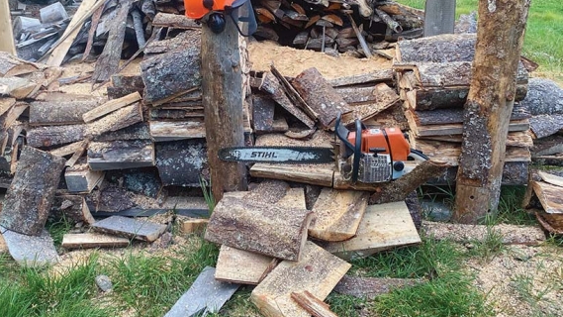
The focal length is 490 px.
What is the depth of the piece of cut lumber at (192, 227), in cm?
357.8
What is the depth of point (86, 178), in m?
3.768
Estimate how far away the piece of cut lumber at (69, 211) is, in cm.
371.9
